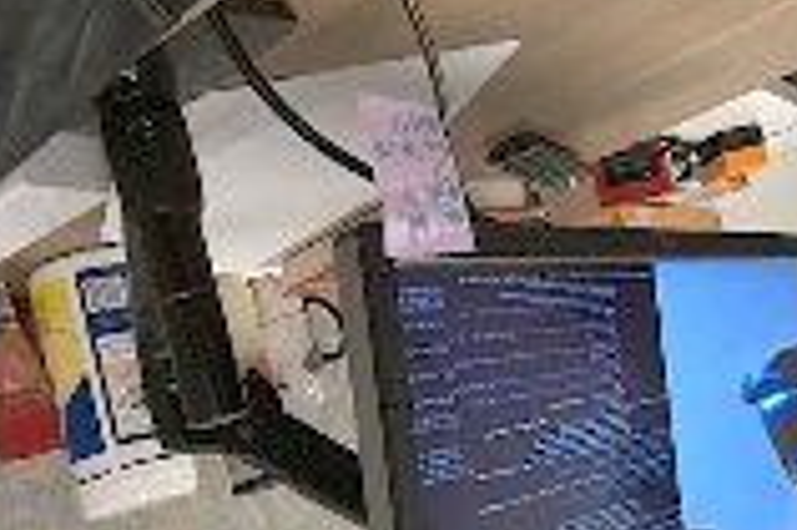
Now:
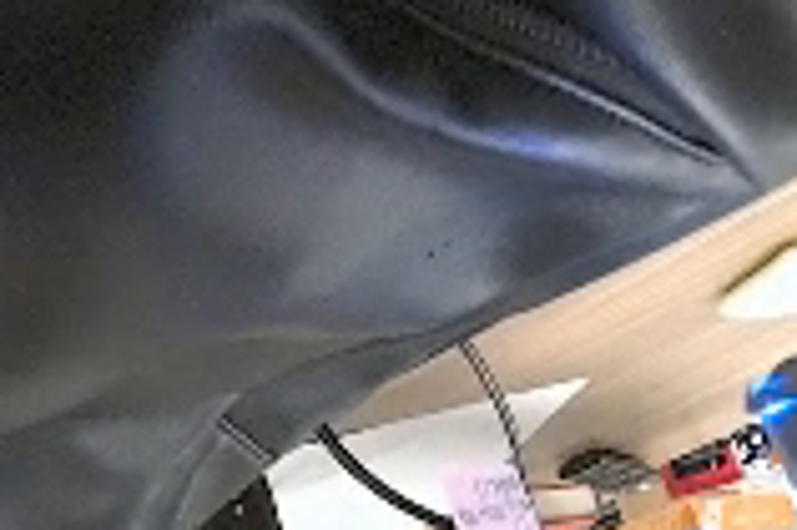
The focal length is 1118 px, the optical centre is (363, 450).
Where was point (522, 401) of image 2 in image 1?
[453, 60]
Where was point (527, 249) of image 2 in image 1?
out of view
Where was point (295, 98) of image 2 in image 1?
out of view
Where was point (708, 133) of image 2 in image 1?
out of view
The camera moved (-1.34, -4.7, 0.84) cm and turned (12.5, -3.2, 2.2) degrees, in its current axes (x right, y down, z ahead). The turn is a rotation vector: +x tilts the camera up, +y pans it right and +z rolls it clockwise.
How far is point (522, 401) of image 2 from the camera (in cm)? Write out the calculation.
Match in image 1: (453, 60)
Lens distortion: small, but non-square pixels can throw off triangulation
Depth ≈ 82.0 cm
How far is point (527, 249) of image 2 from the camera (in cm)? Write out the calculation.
Match in image 1: out of view, so can't triangulate
Depth ≈ 25.1 cm
